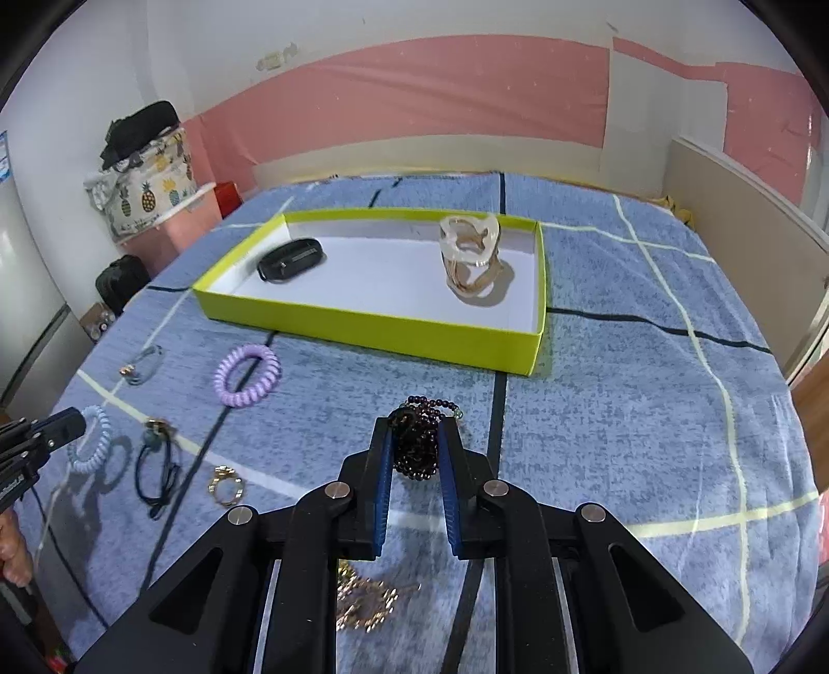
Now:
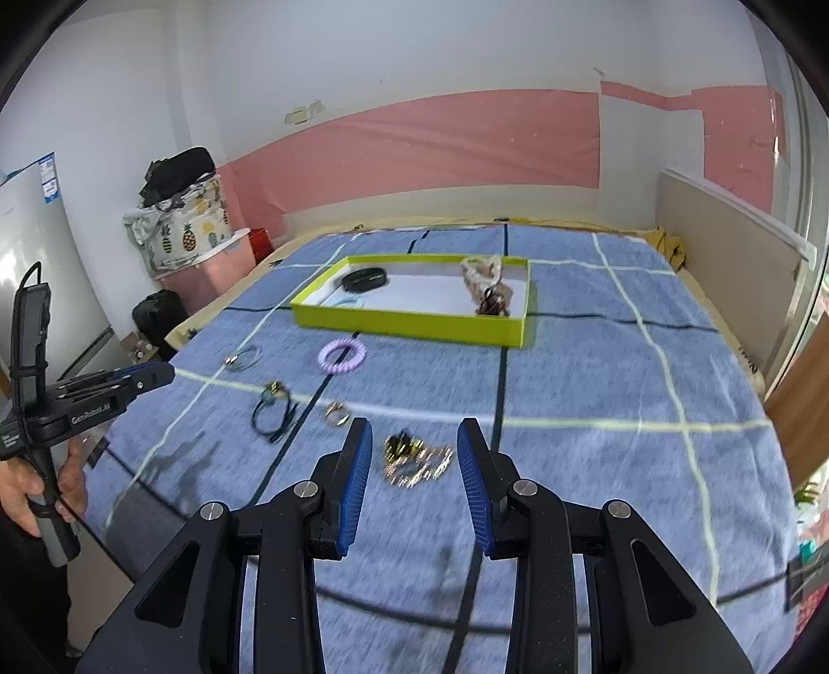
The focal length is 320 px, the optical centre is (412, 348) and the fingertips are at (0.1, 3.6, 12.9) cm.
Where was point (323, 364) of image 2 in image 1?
[221, 388]
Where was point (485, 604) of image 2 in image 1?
out of view
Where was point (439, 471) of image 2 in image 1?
[373, 622]
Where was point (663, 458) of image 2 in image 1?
[715, 575]
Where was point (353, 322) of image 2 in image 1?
[267, 319]
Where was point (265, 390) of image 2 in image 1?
[147, 429]
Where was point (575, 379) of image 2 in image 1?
[613, 441]
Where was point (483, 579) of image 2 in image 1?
out of view
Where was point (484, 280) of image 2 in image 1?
[467, 257]
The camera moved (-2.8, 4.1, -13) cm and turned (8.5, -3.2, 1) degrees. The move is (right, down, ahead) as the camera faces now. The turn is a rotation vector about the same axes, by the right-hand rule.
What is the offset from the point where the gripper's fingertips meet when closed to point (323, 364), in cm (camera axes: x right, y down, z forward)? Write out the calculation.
Same point in image 1: (221, 388)
Lens distortion: too large to triangulate
Depth ≈ 31.2 cm
Right of the camera ≈ -8.9 cm
Down from the camera ≈ 1.6 cm
From the fingertips = (right, down, depth) − fingertips = (-8.9, 1.6, 31.2) − (0.1, 3.6, 12.9) = (-9.0, -2.0, 18.3) cm
Would closing now pinch that exact spot? no
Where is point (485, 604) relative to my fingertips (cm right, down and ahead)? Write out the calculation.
Same point in image 1: out of view, so can't triangulate
Depth ≈ 12.9 cm
Right of the camera ≈ 4.0 cm
Down from the camera ≈ 13.9 cm
From the fingertips = (right, down, depth) − fingertips = (4.0, 13.9, 12.9) − (0.1, 3.6, 12.9) = (3.9, 10.3, 0.0) cm
Would closing now pinch that exact spot? no
